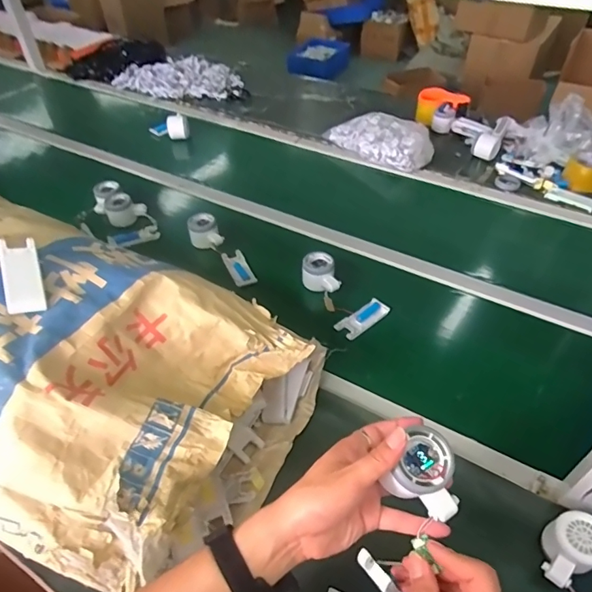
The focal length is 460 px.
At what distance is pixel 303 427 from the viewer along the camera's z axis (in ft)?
2.15

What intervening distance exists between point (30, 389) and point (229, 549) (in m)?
0.26

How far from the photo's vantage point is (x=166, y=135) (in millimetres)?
1489

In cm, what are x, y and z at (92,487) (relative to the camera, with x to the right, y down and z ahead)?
(-20.8, 19.5, 45.1)

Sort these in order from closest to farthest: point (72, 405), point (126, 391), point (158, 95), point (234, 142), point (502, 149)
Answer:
point (72, 405) → point (126, 391) → point (502, 149) → point (234, 142) → point (158, 95)

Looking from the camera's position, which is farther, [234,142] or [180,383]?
[234,142]

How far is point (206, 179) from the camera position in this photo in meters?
1.52

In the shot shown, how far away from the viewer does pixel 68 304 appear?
545mm

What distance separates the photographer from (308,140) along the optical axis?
4.768ft

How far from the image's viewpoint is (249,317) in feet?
2.04

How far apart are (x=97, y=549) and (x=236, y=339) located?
28.2 centimetres

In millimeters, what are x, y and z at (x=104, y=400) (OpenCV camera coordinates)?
(-203, 112, 479)

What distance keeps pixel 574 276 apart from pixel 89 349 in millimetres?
1163

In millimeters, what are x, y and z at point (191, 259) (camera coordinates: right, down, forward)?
(-243, -79, 1088)

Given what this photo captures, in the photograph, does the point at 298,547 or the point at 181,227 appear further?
the point at 181,227

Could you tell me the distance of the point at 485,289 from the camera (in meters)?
0.96

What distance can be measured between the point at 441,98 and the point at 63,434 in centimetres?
140.6

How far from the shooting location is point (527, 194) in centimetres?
118.4

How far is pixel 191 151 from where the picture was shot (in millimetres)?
1466

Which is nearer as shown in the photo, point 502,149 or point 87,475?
point 87,475

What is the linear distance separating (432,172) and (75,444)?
108.1 centimetres

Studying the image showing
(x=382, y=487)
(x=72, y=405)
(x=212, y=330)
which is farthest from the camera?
(x=212, y=330)

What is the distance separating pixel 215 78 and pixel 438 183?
0.99 m
